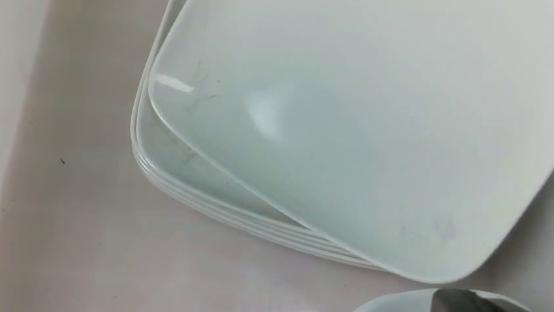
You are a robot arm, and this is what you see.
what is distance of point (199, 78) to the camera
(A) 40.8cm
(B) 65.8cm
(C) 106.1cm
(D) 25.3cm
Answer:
(A)
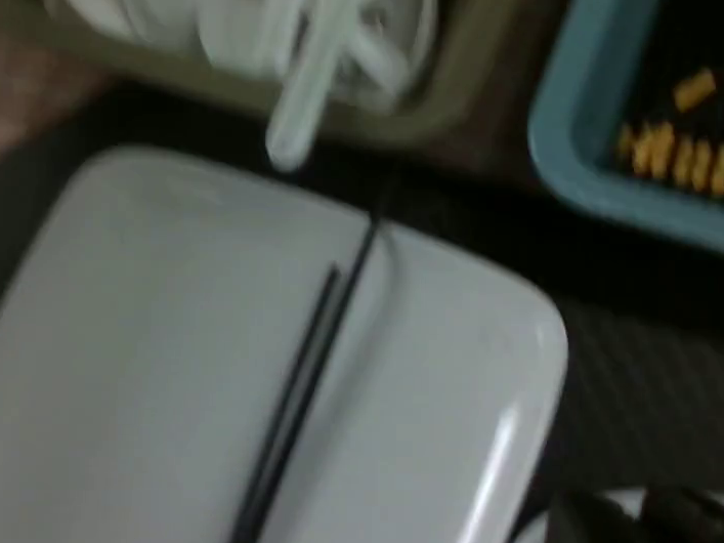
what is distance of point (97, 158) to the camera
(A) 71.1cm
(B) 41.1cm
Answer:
(B)
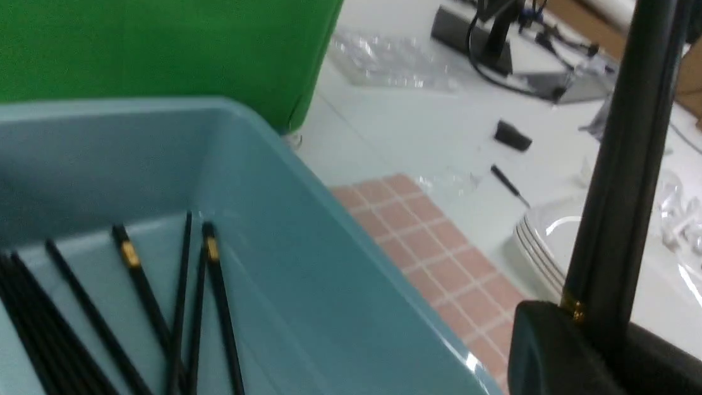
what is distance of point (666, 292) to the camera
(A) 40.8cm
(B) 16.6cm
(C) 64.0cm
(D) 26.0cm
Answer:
(C)
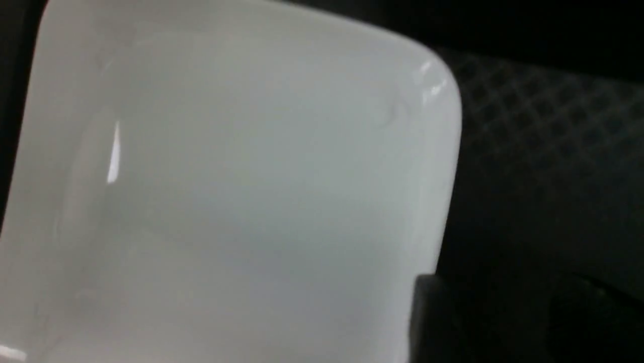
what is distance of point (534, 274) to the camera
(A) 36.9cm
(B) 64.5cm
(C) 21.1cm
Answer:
(C)
